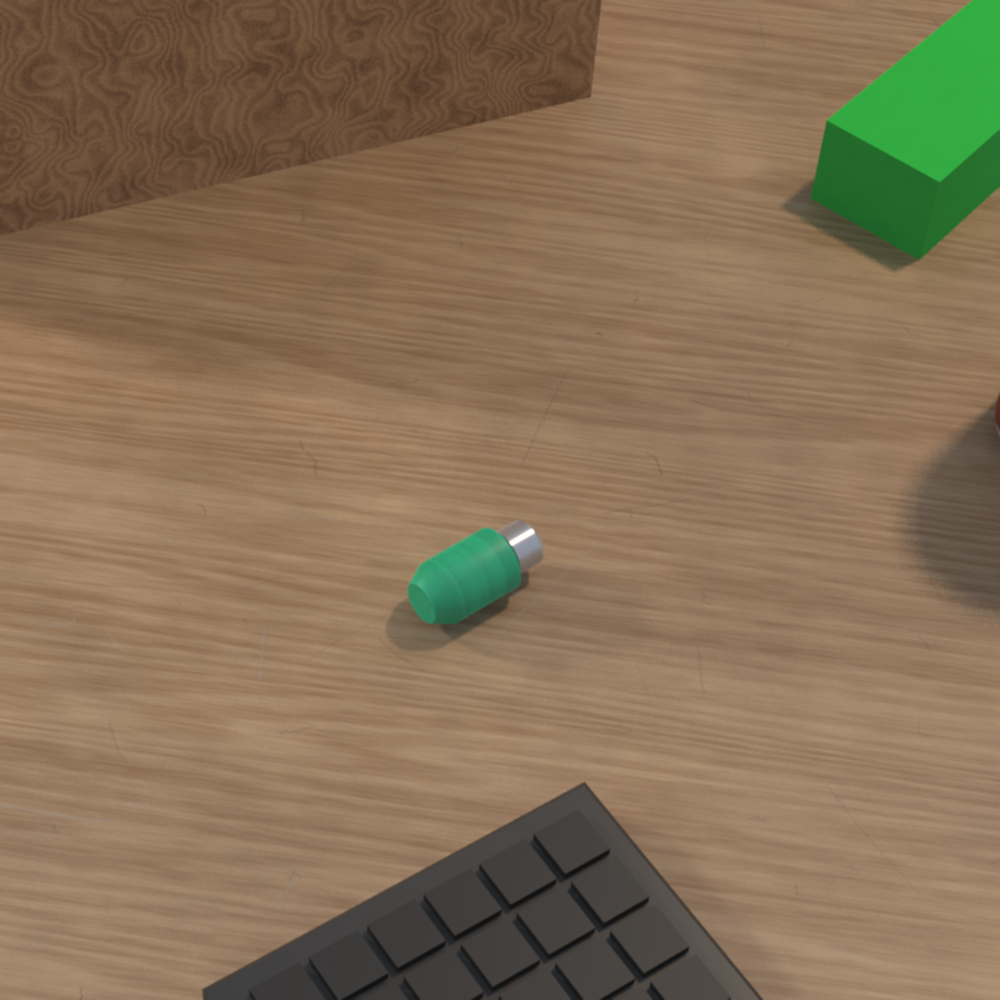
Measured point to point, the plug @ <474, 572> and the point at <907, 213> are 24 centimeters apart.
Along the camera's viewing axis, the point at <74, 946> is 67 centimeters out.
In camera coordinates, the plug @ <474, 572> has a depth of 74 centimeters.
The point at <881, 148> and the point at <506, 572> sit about 24 centimeters from each other.
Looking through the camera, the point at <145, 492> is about 78 centimeters away.
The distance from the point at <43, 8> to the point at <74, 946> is 32 centimeters.
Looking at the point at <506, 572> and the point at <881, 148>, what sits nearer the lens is the point at <506, 572>.
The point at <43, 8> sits 79 centimeters from the camera.
